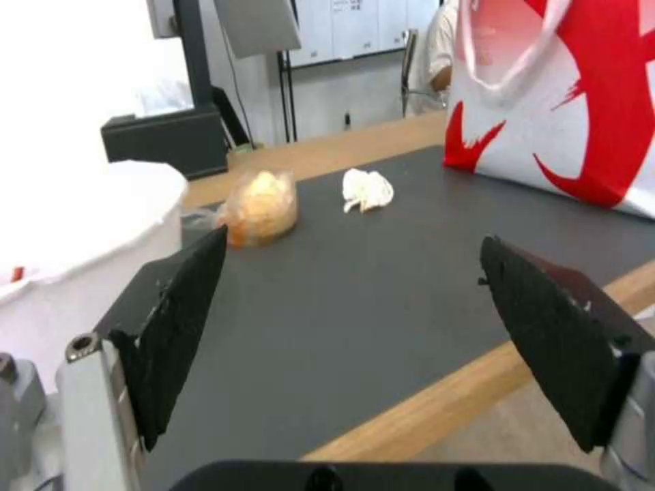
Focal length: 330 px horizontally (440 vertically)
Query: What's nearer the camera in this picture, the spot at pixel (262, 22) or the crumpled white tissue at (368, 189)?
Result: crumpled white tissue at (368, 189)
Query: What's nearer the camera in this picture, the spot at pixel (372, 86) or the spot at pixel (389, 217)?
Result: spot at pixel (389, 217)
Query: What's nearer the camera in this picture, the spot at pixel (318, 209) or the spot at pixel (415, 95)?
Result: spot at pixel (318, 209)
